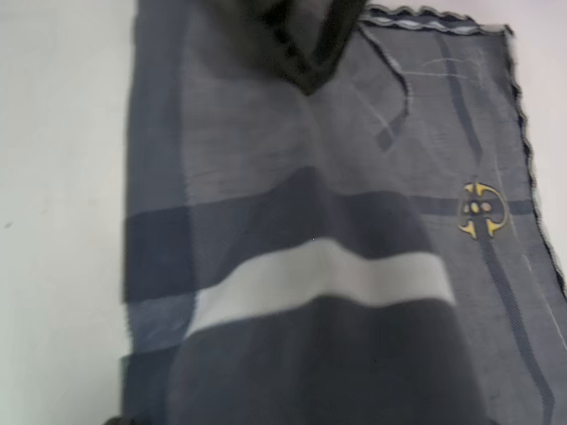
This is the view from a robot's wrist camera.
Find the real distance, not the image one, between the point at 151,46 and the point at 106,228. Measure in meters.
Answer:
0.063
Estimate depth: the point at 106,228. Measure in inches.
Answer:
5.6
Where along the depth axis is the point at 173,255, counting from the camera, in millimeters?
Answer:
126
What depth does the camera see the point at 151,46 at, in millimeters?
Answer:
152
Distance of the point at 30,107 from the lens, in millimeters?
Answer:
141
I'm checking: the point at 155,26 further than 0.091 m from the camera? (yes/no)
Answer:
Yes
